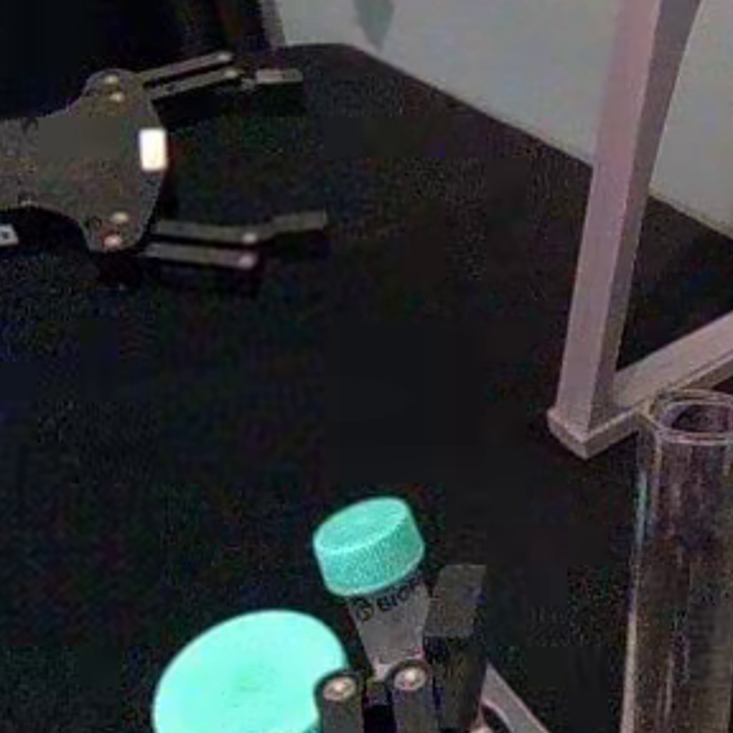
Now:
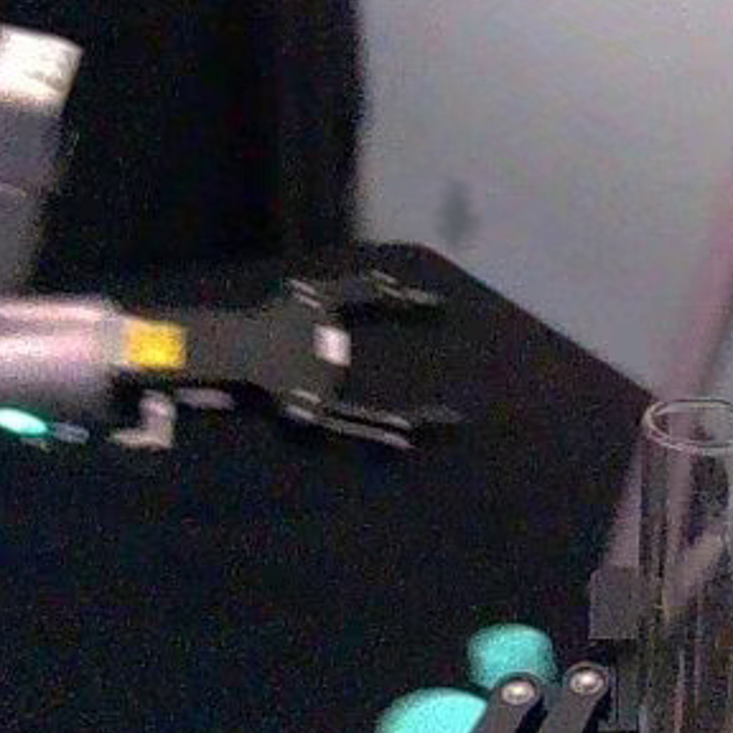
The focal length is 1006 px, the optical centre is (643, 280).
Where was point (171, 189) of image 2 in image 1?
[43, 10]
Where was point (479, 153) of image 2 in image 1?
out of view
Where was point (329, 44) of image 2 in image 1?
out of view
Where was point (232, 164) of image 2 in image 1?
out of view
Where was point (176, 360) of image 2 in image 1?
out of view
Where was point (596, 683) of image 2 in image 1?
on the gripper
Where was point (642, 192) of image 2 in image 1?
out of view
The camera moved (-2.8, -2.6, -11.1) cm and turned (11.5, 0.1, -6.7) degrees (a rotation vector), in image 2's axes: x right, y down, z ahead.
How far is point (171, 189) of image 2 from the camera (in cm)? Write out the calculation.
Match in image 1: (43, 10)
Lens distortion: too large to triangulate
Depth ≈ 102.6 cm
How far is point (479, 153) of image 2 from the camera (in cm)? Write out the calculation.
Match in image 1: out of view, so can't triangulate
Depth ≈ 90.3 cm
